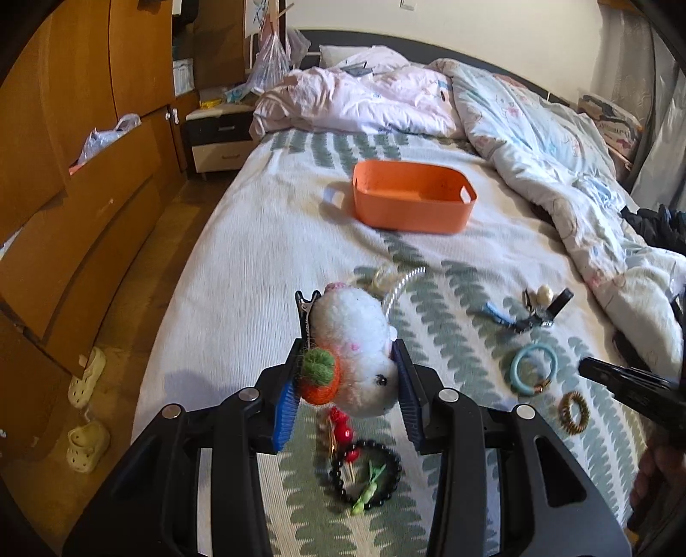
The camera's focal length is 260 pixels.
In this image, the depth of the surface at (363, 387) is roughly 9.2 cm.
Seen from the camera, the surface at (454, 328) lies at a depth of 29.3 cm.
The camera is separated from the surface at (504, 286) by 33.0 cm.
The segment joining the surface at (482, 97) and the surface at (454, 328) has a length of 97.5 cm.
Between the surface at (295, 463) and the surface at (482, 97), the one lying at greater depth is the surface at (482, 97).
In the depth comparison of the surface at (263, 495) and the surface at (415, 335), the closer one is the surface at (263, 495).
